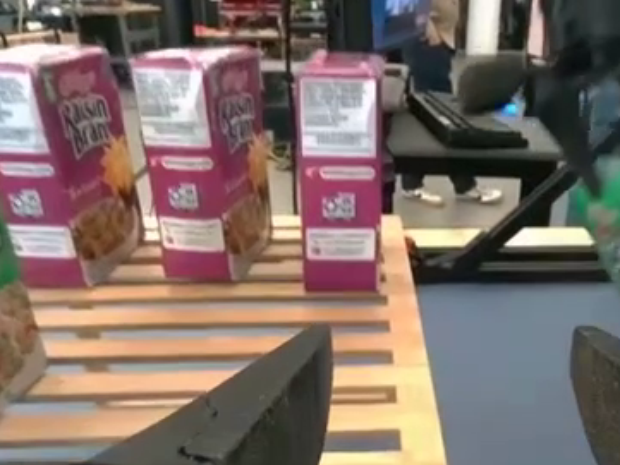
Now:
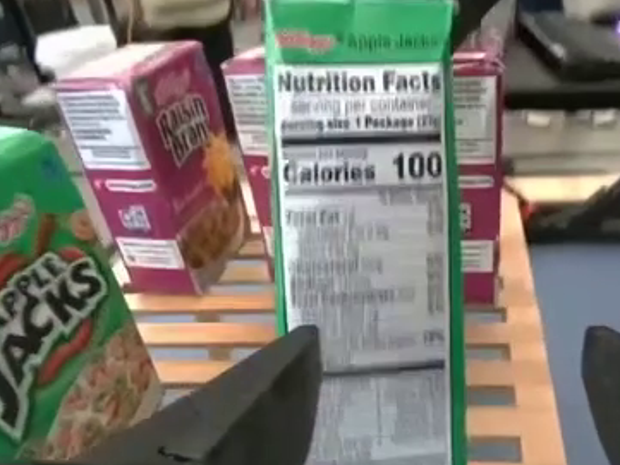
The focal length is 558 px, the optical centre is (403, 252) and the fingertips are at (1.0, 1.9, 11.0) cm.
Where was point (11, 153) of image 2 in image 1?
out of view
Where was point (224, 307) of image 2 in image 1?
[115, 297]
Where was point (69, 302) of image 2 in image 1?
out of view
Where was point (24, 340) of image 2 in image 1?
out of view
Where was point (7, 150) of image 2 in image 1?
out of view
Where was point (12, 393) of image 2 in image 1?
out of view
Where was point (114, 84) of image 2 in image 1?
[19, 69]
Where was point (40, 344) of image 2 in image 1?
out of view
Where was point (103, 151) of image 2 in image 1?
[1, 134]
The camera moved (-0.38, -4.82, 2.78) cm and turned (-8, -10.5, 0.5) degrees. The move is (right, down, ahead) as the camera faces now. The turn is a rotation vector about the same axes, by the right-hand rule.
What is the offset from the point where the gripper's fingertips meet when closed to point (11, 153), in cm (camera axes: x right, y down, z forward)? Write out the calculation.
In image 1: out of view, so can't triangulate
Depth by eye ≈ 17.1 cm
Right of the camera ≈ -12.2 cm
Down from the camera ≈ -3.1 cm
Offset = (right, down, depth) − fingertips = (-12.2, -3.1, 17.1) − (1.0, 1.9, 11.0) = (-13.2, -5.0, 6.1) cm
If I closed now, would that point be between the fingertips? no
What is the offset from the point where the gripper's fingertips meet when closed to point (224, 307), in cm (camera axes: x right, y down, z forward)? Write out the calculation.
In image 1: (115, 297)
Lens distortion: small
With the camera's turn undone = (115, 297) rotated by (8, 10.5, -0.5) degrees = (235, 220)
Parallax in y = 220 − 307 = -87 px
Pixels from centre = 220 − 252 = -32 px
Depth = (focal length × move down − pixels from centre × move ahead) ÷ parallax = (558 × (-4.82) − (-32) × 2.78) ÷ (-87) = (-2689.56 − (-88.96)) ÷ (-87) = -2600.6 ÷ (-87) = 29.9 cm
Right of the camera = (x − centre x) × depth ÷ focal length = (224 − 403) × 29.9 ÷ 558 = -9.6 cm
Down from the camera = (y − centre y) × depth ÷ focal length = (307 − 252) × 29.9 ÷ 558 = 2.9 cm
Offset = (right, down, depth) − fingertips = (-9.6, 2.9, 29.9) − (1.0, 1.9, 11.0) = (-10.6, 1.0, 18.9) cm
If I closed now, would that point be between the fingertips? no
